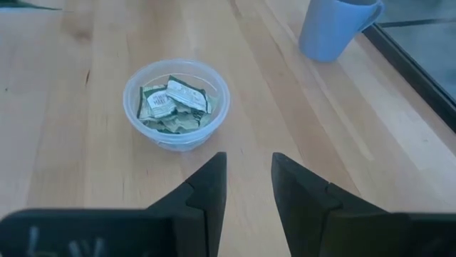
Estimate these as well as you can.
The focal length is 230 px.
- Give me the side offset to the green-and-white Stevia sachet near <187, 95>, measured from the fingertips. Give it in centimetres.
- left: 5.4 centimetres
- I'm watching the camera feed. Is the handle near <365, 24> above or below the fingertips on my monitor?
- above
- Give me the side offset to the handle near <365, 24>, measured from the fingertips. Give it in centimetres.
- right: 19.2 centimetres
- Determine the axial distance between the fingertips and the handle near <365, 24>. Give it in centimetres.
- ~27.7 centimetres
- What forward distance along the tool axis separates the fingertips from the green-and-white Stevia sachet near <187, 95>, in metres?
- ~0.148 metres
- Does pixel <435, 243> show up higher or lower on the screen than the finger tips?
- lower
